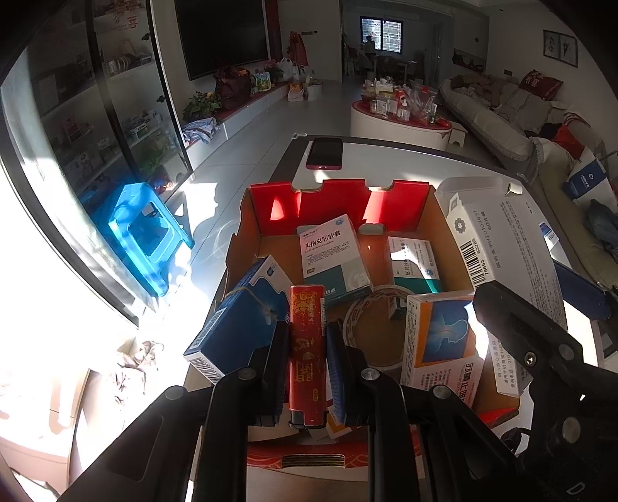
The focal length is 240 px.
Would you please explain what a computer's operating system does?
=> It manages the computer's hardware and lets other programs run on it.
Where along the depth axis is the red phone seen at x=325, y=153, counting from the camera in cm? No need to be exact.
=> 48cm
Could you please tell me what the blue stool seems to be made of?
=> Plastic, it seems.
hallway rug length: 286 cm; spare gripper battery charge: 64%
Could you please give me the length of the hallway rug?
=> 286 cm.
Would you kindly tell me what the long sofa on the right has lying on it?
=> Cushions and some fabric.
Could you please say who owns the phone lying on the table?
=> I can't tell from the photo.
